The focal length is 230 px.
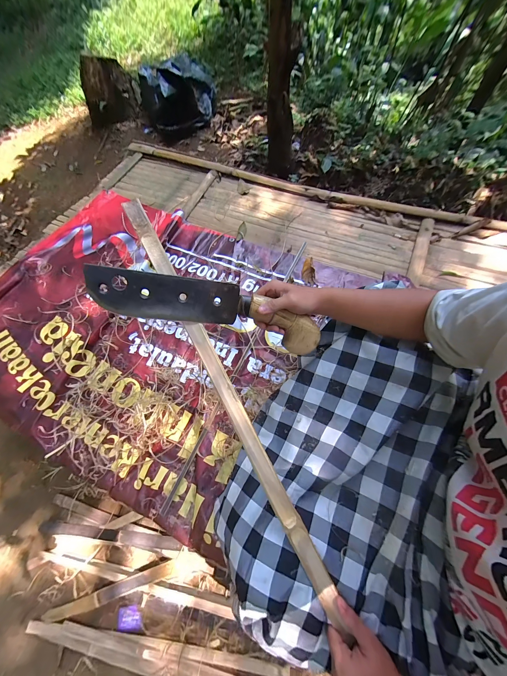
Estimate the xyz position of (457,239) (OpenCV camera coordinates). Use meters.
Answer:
(0.675, -0.326, 0.772)

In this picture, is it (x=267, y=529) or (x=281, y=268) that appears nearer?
(x=267, y=529)

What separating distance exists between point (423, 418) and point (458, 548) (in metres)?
0.189

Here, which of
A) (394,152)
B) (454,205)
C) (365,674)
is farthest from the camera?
(394,152)

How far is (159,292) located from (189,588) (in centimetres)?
101.9

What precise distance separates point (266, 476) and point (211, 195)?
104.3cm

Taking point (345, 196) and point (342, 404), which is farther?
point (345, 196)

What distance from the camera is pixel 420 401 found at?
38.0 centimetres

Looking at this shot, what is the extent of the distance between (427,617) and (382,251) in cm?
83.1

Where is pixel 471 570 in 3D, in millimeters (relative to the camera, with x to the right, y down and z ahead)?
(217, 231, 233)

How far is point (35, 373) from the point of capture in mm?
698

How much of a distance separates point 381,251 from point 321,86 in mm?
2144

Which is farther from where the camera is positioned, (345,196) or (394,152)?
(394,152)

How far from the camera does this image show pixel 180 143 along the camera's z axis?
6.706 ft

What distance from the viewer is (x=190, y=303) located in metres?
0.362

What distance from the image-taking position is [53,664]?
77.0 cm

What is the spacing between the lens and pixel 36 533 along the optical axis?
90.1 centimetres

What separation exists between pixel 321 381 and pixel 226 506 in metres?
0.290

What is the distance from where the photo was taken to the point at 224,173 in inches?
40.19

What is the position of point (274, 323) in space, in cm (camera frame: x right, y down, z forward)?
(3.6, -2.4, 40.0)

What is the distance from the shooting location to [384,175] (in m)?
1.600

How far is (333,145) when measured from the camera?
1.540 m

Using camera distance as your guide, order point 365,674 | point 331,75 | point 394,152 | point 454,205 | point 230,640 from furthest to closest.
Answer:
point 331,75 → point 394,152 → point 454,205 → point 230,640 → point 365,674
